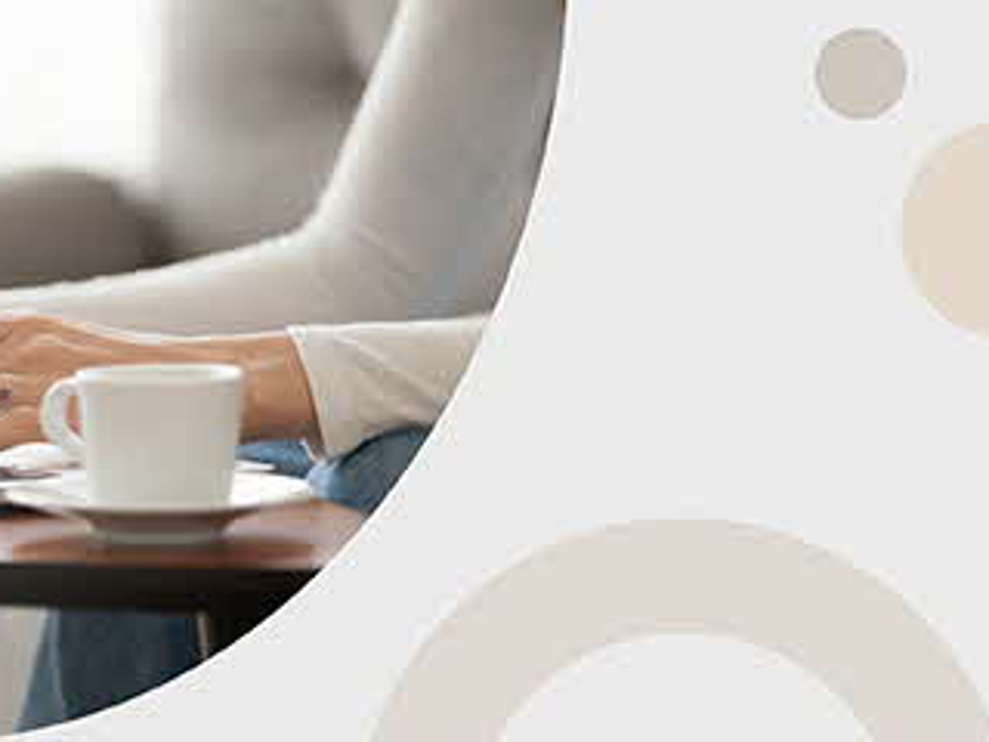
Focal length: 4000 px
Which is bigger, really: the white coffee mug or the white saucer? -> the white saucer
